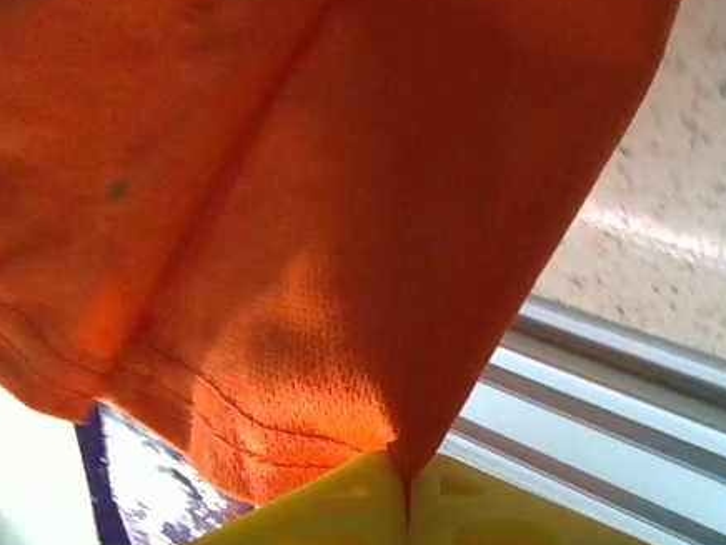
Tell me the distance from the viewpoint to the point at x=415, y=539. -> About 6.8 cm
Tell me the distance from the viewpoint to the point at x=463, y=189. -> About 13.0 cm
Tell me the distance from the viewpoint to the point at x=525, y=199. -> About 12.8 cm
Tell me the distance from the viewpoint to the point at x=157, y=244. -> About 16.3 cm
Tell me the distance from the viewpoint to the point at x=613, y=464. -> About 23.0 cm
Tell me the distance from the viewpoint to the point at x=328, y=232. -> About 13.3 cm
